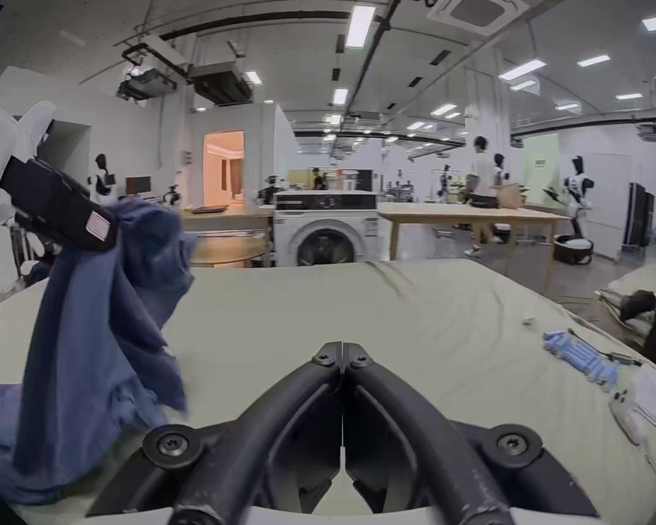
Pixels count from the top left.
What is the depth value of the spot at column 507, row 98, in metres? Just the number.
4.38

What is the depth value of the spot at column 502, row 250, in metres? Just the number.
3.21

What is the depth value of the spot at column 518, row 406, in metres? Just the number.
0.27

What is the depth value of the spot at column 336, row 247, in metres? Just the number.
1.43

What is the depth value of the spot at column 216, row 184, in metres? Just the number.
6.19

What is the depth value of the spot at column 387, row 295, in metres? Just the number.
0.69

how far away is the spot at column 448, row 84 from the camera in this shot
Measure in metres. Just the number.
5.76

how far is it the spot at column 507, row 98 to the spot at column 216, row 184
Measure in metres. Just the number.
8.51

